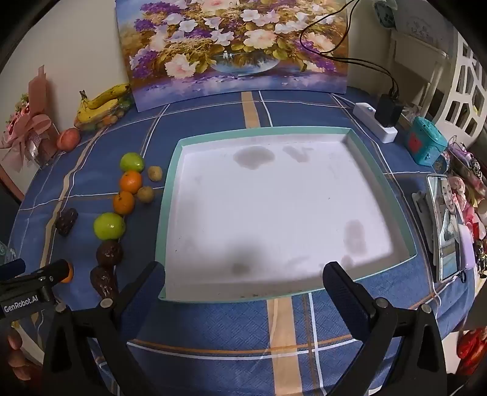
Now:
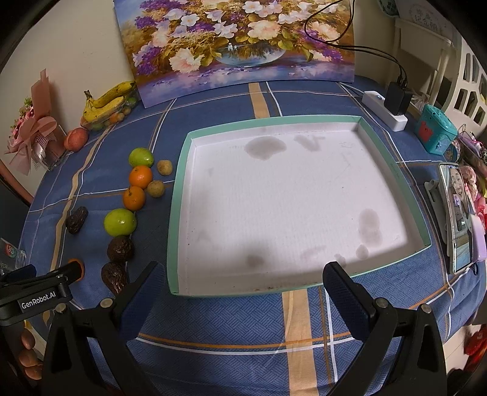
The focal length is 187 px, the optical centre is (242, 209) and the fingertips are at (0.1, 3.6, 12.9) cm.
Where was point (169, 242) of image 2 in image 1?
[157, 248]
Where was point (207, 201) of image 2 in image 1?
[194, 209]
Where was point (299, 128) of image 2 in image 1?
[289, 139]
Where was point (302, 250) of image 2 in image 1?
[286, 259]
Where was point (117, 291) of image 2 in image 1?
[105, 295]
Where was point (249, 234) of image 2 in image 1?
[236, 243]
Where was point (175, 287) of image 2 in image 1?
[162, 292]
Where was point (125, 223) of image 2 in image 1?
[114, 227]
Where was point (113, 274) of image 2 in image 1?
[101, 277]
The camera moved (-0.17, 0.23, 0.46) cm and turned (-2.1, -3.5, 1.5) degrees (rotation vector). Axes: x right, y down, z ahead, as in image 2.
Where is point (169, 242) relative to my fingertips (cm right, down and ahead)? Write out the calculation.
In image 1: (157, 248)
Lens distortion: small
Without the rotation = (157, 248) rotated by (2.1, 3.5, -1.5) degrees = (172, 242)
Shift in x = 172 - 169 = 3 px, too small to triangulate
Depth by eye: about 17.9 cm
Right of the camera: about -7.4 cm
Down from the camera: about 3.4 cm
From the fingertips = (right, down, depth) - fingertips = (-7.4, 3.4, 17.9) - (0.1, 3.6, 12.9) = (-7.5, -0.2, 5.0) cm
Between the fingers? no
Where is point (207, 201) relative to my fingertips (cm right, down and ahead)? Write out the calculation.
In image 1: (194, 209)
Lens distortion: small
Without the rotation = (194, 209) rotated by (2.1, 3.5, -1.5) degrees = (206, 203)
Shift in y = 203 - 201 = 2 px, too small to triangulate
Depth by eye: about 22.9 cm
Right of the camera = (x - centre x) * depth / focal length = (207 - 242) * 22.9 / 187 = -4.3 cm
Down from the camera = (y - centre y) * depth / focal length = (201 - 209) * 22.9 / 187 = -1.0 cm
From the fingertips = (right, down, depth) - fingertips = (-4.3, -1.0, 22.9) - (0.1, 3.6, 12.9) = (-4.4, -4.6, 10.0) cm
Between the fingers? no
